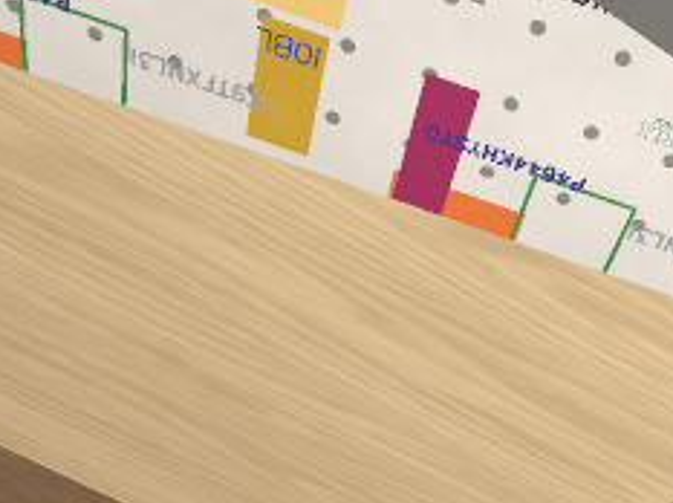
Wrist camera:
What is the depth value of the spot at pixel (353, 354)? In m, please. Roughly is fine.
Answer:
about 0.46 m
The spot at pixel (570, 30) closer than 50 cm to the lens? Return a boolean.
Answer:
true
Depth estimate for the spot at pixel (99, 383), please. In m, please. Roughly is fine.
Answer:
about 0.52 m
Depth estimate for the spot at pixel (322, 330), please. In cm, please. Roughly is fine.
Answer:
about 45 cm
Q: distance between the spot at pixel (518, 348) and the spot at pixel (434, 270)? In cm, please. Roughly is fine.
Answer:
about 5 cm
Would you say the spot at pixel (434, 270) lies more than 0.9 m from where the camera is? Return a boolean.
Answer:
false
